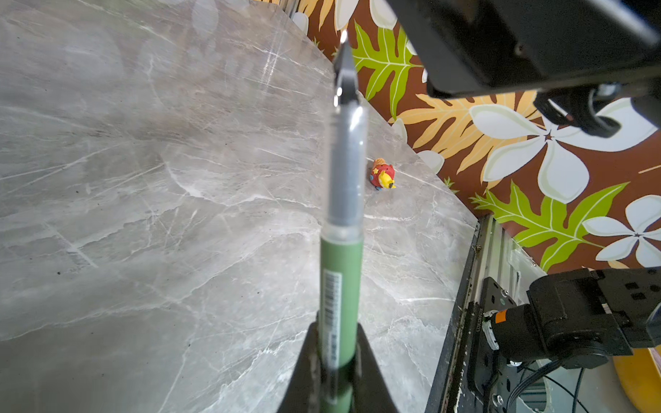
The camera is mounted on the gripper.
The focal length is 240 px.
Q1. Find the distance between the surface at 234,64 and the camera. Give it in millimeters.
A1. 409

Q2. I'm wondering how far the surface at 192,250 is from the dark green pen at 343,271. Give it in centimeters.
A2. 22

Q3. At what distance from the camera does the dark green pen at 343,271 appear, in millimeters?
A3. 63

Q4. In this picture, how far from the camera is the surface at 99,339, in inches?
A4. 7

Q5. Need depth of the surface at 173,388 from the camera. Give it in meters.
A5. 0.18

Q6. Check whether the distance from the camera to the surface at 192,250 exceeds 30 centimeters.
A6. No

